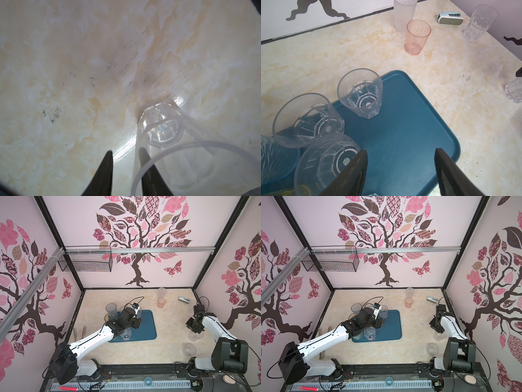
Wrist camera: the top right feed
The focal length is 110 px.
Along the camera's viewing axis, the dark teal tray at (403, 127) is 10.8 inches out.
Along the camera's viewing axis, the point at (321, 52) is 14.2 inches out.
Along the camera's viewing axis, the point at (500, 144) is 10.6 inches out.
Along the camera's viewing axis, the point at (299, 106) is 8.5 inches out.
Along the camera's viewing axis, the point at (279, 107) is 11.6 inches out.
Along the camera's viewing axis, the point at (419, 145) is 10.3 inches out.
